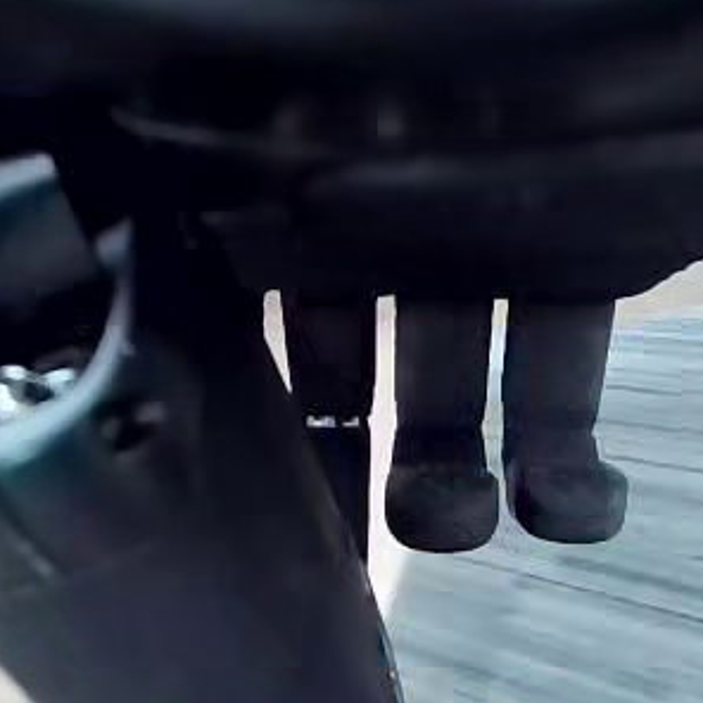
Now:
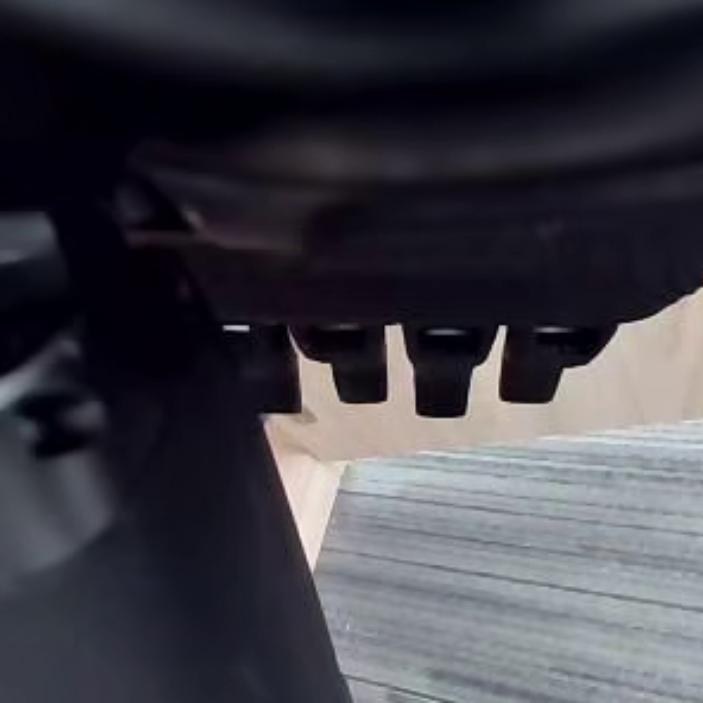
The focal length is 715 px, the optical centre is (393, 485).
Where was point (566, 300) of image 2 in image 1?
on the gripper
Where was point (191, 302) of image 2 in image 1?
on the gripper
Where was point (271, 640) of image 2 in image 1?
on the gripper
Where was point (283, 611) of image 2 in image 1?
on the gripper
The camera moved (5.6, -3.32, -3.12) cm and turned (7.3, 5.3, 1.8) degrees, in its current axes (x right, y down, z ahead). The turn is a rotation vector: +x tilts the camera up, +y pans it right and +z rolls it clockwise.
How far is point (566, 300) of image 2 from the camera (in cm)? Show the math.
Match in image 1: it moves with the camera, so can't triangulate
Depth by eye ≈ 7.5 cm
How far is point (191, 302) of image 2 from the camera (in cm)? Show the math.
Match in image 1: it moves with the camera, so can't triangulate
Depth by eye ≈ 6.1 cm
